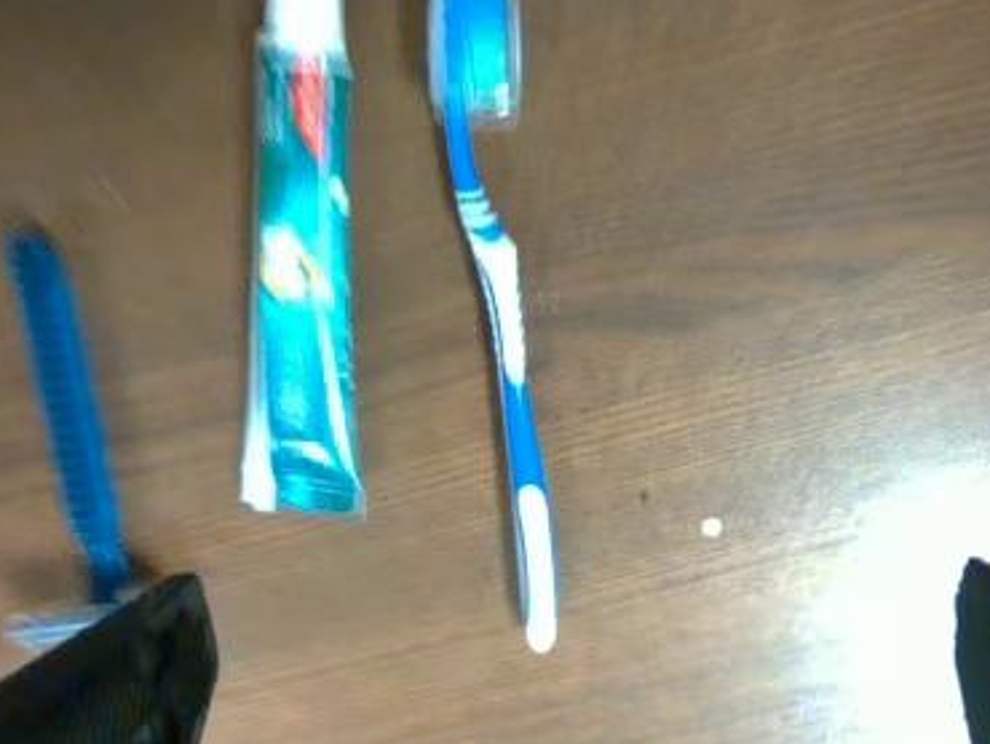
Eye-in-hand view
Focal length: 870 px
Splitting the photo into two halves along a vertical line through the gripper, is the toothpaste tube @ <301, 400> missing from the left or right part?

right

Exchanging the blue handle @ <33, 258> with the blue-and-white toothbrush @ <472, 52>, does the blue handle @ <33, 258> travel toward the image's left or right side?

right

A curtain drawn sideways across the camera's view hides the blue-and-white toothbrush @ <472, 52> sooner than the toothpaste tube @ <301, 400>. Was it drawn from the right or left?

right

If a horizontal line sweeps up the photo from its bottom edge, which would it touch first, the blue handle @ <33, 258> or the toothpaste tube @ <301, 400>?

the toothpaste tube

